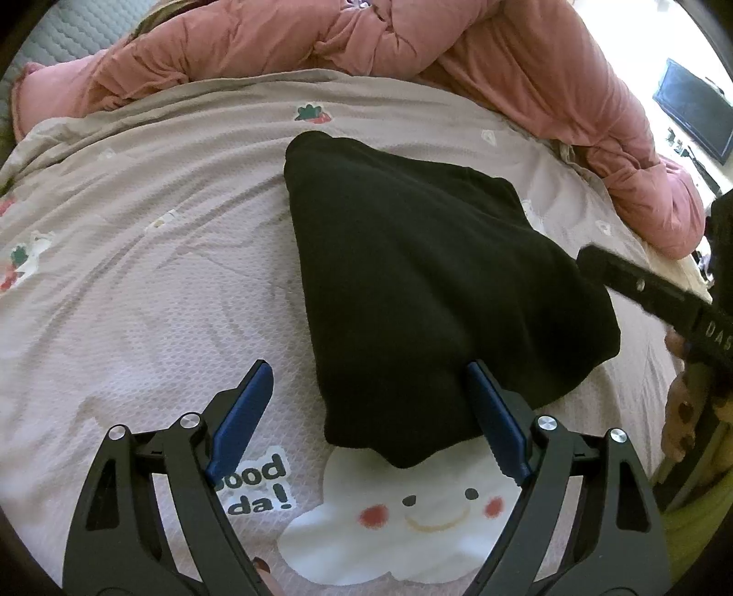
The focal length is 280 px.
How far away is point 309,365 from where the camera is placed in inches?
5.81

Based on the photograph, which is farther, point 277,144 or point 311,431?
point 277,144

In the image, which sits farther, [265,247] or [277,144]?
[277,144]

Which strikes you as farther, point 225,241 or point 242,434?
point 225,241

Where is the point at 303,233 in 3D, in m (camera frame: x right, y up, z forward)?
(-0.033, 0.032, 0.145)

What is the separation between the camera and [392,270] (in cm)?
11.9

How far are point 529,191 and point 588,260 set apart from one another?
259 mm

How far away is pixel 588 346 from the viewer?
5.10 inches

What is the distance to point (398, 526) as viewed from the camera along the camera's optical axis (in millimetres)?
100

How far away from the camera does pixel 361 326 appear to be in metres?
0.107

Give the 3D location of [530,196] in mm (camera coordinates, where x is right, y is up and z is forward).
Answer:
(215, 126, 310)

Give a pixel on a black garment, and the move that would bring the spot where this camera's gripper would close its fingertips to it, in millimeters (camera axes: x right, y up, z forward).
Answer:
[434, 274], offset (30, 43, -10)

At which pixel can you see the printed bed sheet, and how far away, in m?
[161,274], 0.167 m

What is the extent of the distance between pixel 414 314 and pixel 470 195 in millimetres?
145

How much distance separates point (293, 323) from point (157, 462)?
11.4 centimetres

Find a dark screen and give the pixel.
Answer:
(692, 110)

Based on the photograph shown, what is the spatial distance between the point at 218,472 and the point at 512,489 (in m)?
0.149

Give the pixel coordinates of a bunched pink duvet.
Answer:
[411, 40]

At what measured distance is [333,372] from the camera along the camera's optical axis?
4.10 inches

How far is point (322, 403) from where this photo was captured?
0.446 ft

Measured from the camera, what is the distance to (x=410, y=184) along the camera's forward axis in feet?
0.558
